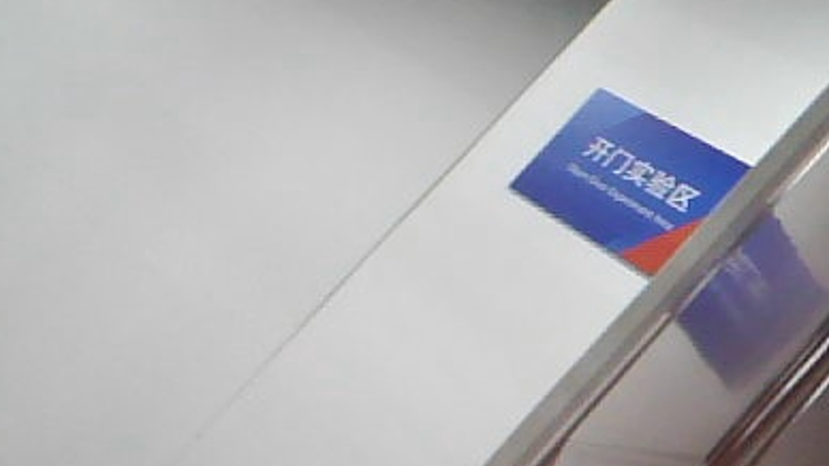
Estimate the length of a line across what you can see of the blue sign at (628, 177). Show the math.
Physical span ≈ 30.0 cm
Edges: (588, 240), (665, 120)
Apparent span = √((665 - 588)² + (240 - 120)²) = 143 px
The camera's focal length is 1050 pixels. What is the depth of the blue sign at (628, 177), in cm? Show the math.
Distance = focal length × physical span / apparent span = 1050 × 30.0 / 143 = 220.3 cm
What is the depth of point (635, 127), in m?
2.171
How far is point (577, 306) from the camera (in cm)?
209.8
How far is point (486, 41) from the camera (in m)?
3.335
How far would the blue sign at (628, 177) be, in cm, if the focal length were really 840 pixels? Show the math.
Distance = focal length × physical span / apparent span = 840 × 30.0 / 143 = 176.2 cm
